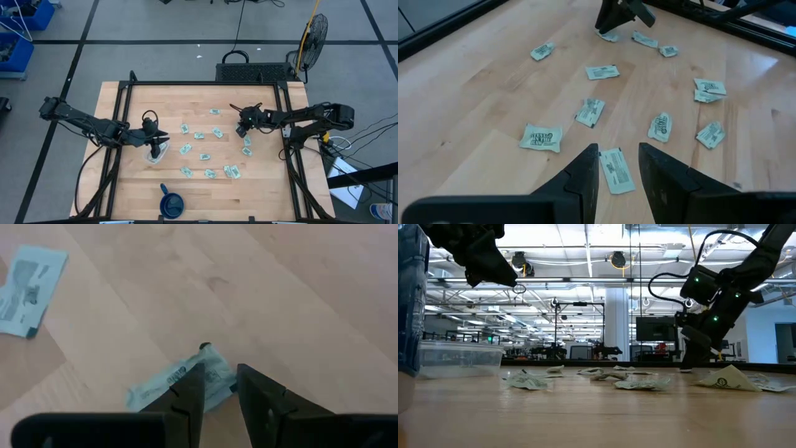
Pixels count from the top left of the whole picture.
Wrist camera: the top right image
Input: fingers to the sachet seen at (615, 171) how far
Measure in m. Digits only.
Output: 0.175
